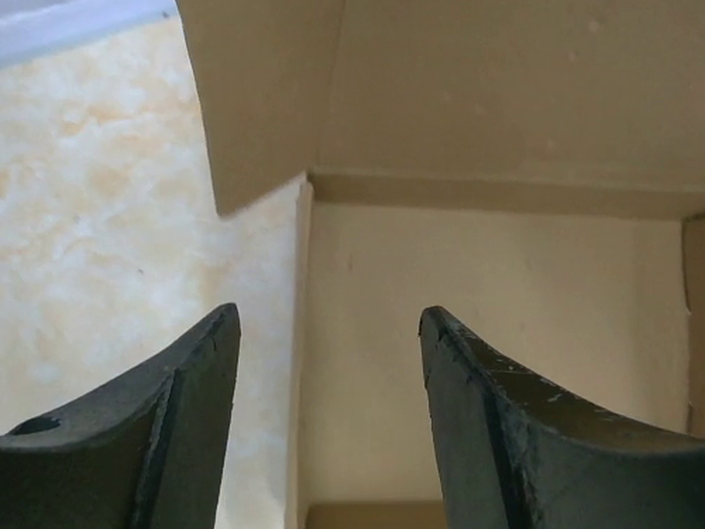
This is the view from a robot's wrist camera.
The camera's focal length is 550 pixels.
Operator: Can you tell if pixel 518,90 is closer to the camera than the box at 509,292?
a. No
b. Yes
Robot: b. Yes
